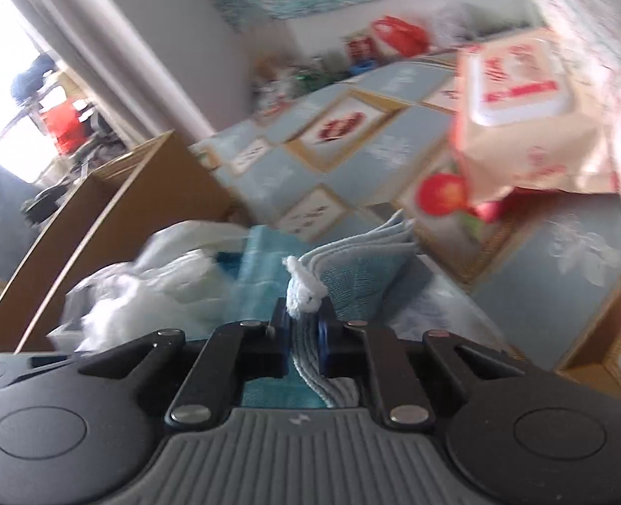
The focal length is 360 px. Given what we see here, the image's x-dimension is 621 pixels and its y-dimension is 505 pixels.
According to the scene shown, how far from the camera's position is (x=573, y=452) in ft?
0.138

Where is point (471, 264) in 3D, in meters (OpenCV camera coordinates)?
(0.109, 0.010, 0.235)

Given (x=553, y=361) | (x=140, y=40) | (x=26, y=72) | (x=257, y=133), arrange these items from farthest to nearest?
1. (x=26, y=72)
2. (x=140, y=40)
3. (x=257, y=133)
4. (x=553, y=361)

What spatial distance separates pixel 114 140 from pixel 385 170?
2047mm

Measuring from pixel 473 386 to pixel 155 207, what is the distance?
36.6 cm

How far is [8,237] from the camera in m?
1.939

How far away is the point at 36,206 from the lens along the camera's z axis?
71.49 inches

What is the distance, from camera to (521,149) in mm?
212

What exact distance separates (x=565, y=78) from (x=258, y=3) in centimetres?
195.0

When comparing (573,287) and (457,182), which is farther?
(457,182)

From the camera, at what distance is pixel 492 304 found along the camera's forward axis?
20.9 centimetres

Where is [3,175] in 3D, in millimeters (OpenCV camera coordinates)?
(-2191, -492, 1932)

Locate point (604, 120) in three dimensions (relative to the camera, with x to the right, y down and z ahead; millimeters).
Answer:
(190, -78, 170)

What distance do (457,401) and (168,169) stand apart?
385 millimetres

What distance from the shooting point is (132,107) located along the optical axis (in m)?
1.609

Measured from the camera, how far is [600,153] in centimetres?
17.7

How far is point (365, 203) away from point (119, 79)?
171.7 centimetres

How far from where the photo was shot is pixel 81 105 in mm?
2014

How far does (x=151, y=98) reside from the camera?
164.0 cm

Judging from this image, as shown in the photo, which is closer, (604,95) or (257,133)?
(604,95)

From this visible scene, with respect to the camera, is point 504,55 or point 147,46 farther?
point 147,46

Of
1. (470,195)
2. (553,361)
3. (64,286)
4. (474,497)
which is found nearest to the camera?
(474,497)

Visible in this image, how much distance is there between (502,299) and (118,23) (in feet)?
5.996
